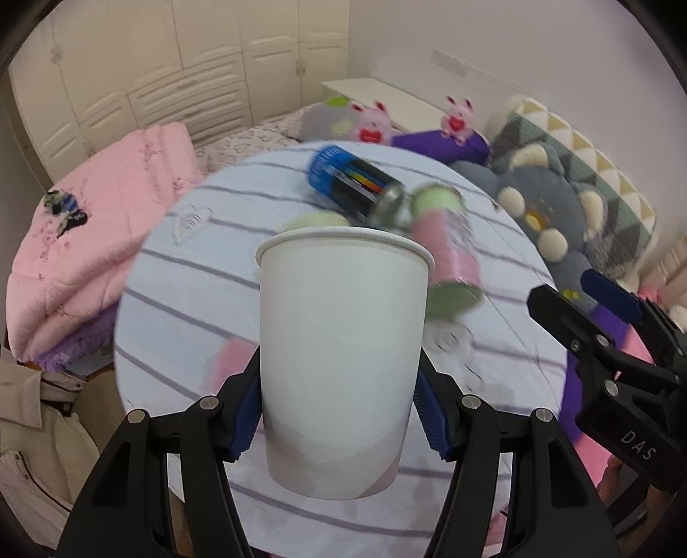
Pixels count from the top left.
Say how much deeper point [259, 213] sits than point [209, 352]. Answer in centimetres. Digits only.
Answer:
9.2
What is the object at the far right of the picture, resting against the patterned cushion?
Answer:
It is a grey plush toy with pale ears and paws.
Which sits in front relative to the camera, point [281, 94] or point [380, 382]?
Answer:
point [380, 382]
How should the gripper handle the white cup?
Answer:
It should close gently on the sides of the cup and keep it upright, as too much force could crush it.
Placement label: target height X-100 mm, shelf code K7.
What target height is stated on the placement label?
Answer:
The stated target height is X-100 mm.
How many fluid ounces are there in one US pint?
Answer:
16 US fluid ounces.
Which sits in front relative to the camera, the white paper cup @ [341, 365] or the round striped table @ [193, 279]?
Answer:
white paper cup
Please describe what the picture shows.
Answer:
A black gripper is positioned around a white cup above a round striped table holding two cans, with a pink-covered bed, white cabinets and plush toys in the background of the room.
